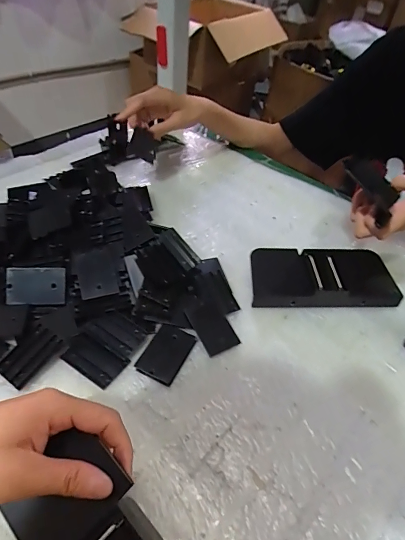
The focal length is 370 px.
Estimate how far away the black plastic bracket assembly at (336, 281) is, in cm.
42.2
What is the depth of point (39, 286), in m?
0.369
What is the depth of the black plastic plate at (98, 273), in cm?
38.3
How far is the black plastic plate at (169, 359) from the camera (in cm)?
35.0
